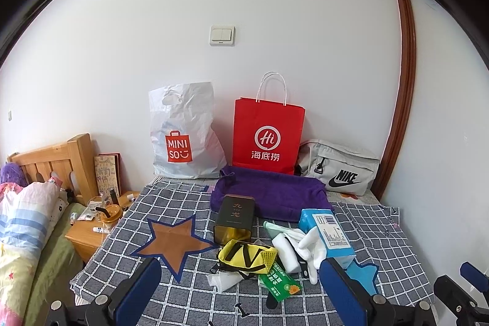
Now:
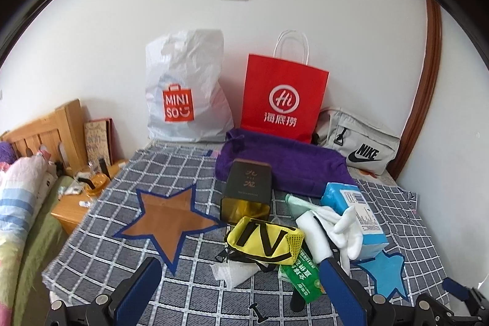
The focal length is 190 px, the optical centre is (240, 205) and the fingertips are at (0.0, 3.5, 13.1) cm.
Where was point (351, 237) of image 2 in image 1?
[316, 251]
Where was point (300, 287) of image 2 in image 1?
[273, 289]
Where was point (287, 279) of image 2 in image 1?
[263, 285]
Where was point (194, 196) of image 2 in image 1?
[194, 225]
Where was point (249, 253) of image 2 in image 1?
[234, 265]
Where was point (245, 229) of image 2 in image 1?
[232, 248]
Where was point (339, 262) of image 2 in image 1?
[307, 271]
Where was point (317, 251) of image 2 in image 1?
[288, 263]
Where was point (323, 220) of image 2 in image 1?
[292, 239]
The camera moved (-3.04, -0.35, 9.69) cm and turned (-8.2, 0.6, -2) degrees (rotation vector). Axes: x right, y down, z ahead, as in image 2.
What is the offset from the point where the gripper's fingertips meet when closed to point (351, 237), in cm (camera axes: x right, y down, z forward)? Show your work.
Match in image 1: (316, 251)
Lens distortion: too large to triangulate
Estimated depth ≈ 25.5 cm
Right of the camera ≈ 17.1 cm
Down from the camera ≈ 5.0 cm
From the fingertips = (right, down, depth) - fingertips = (17.1, 5.0, 25.5) - (0.0, 3.5, 13.1) = (17.1, 1.5, 12.4) cm
If I closed now, would that point be between the fingertips? no
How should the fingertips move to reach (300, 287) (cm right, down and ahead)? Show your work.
Match in image 1: (273, 289)
Lens distortion: too large to triangulate
Estimated depth ≈ 22.5 cm
Right of the camera ≈ 7.9 cm
Down from the camera ≈ 10.8 cm
From the fingertips = (right, down, depth) - fingertips = (7.9, 10.8, 22.5) - (0.0, 3.5, 13.1) = (7.9, 7.3, 9.4) cm
If I closed now, would that point be between the fingertips? no
